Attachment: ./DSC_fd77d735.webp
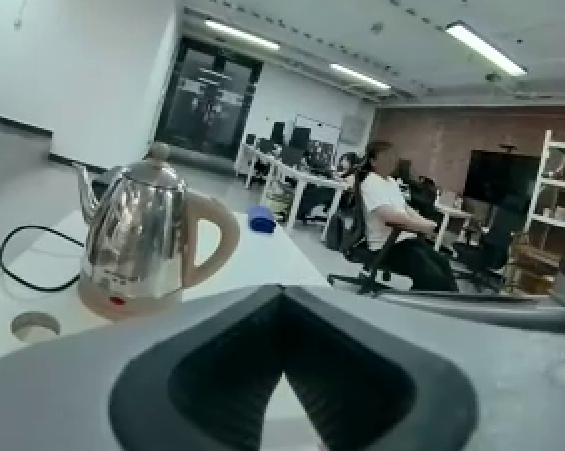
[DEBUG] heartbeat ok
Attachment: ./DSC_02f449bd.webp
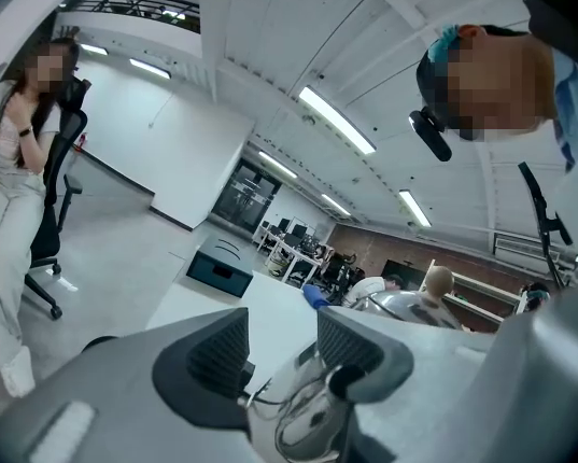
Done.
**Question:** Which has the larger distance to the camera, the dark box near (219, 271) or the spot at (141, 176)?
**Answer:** spot at (141, 176)

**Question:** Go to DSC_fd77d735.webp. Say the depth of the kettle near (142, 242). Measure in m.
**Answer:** 0.36

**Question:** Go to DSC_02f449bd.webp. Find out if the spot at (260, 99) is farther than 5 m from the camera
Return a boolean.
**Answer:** False

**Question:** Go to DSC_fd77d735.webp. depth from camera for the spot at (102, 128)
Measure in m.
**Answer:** 3.20

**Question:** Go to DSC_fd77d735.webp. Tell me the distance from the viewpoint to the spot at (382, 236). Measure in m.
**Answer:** 2.08

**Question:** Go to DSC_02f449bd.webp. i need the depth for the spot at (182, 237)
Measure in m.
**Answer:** 2.51

